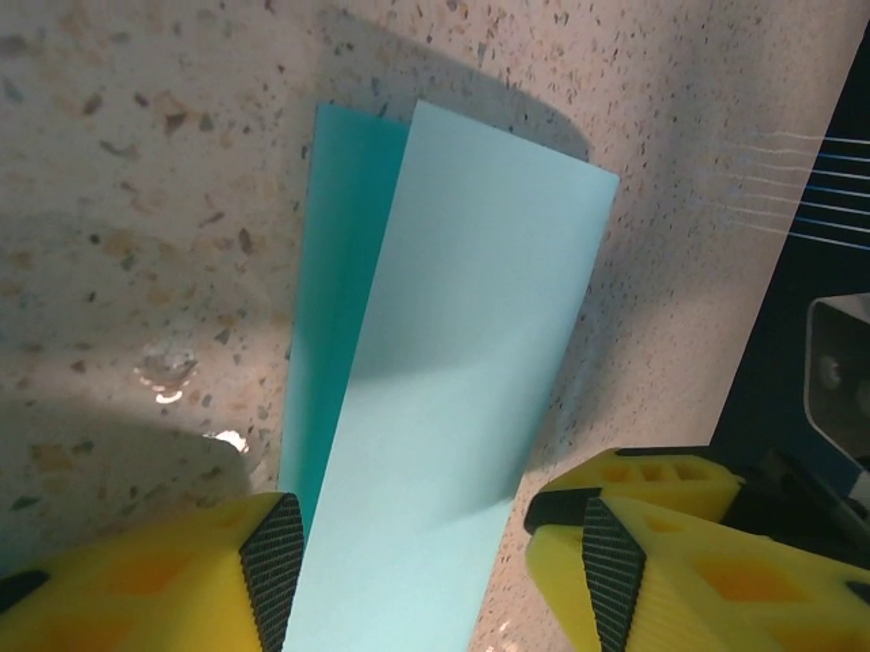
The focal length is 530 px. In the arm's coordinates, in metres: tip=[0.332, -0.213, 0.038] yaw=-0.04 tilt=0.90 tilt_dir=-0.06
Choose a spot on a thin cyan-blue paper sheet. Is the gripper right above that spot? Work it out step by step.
Thin cyan-blue paper sheet: at (454, 231)
Going straight down, the gripper lands at: (347, 459)
Gap right in the picture ≈ 0.029 m
Gap up in the picture ≈ 0.040 m
Picture right, in the arm's axes = (cos(yaw), sin(yaw)) = (cos(-0.04), sin(-0.04)) = (0.999, -0.040)
Picture up, in the arm's axes = (-sin(yaw), cos(yaw)) = (0.040, 0.999)
Move = gap right × picture right + gap up × picture up = 0.029 × (0.999, -0.040) + 0.040 × (0.040, 0.999) = (0.031, 0.039) m
Goal = tip + move = (0.332, -0.213) + (0.031, 0.039) = (0.363, -0.174) m
Length of the move = √(0.031² + 0.039²) = 0.050 m
Lined up (within 0.02 m)? 0.050 ≥ 0.02, so no
